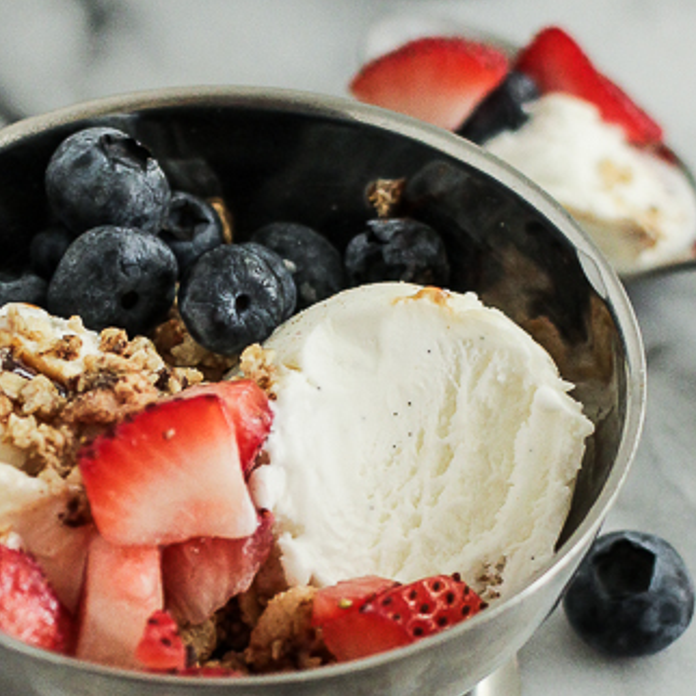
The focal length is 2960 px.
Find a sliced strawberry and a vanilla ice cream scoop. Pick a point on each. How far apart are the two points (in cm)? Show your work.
Sliced strawberry: pixel (169, 474), depth ≈ 30.4 cm
Vanilla ice cream scoop: pixel (416, 439), depth ≈ 32.8 cm
Difference across the image ≈ 2.8 cm
Depth difference = 32.8 - 30.4 = 2.4 cm
Distance = √(difference across the image² + depth difference²) = √(2.8² + 2.4²) = 3.7 cm
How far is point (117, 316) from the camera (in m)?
0.337
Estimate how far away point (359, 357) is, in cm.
33.2
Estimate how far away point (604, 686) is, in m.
0.347
